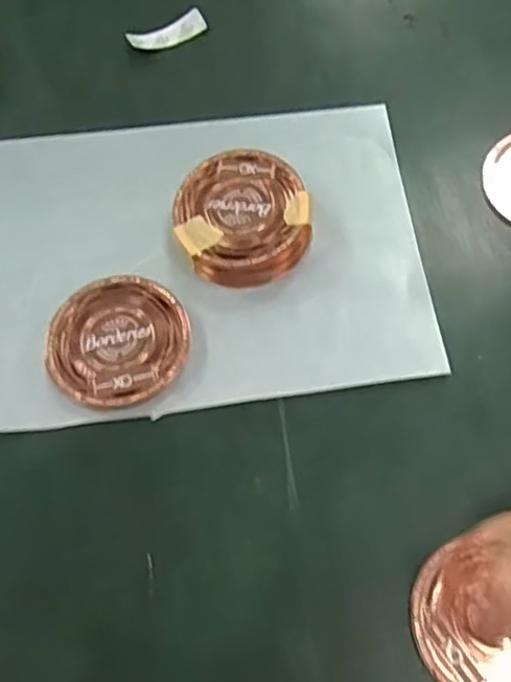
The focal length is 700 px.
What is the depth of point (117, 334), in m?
0.297
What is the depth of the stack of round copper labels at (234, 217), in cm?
32.3
